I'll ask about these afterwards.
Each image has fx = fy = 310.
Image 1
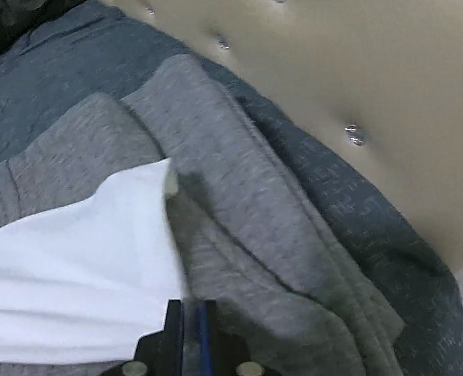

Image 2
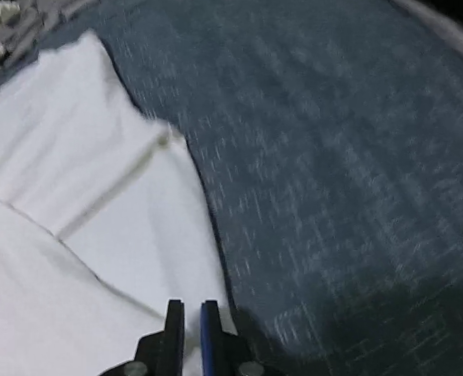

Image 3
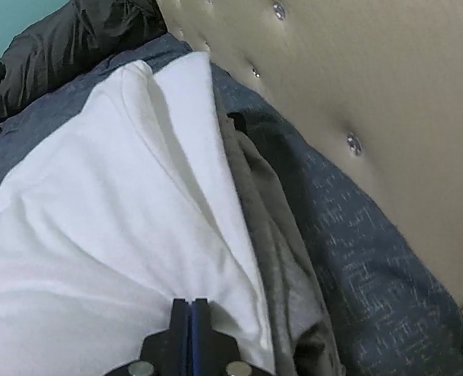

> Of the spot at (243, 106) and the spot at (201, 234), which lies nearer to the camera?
The spot at (201, 234).
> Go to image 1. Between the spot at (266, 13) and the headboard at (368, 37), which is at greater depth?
The spot at (266, 13).
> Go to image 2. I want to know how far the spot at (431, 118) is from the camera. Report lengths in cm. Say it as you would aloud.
Seventeen centimetres.
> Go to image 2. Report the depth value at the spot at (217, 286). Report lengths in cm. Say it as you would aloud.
Fourteen centimetres.
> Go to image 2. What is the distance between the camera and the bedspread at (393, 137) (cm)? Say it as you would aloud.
Seventeen centimetres.
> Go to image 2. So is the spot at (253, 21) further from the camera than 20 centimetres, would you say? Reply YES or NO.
YES.
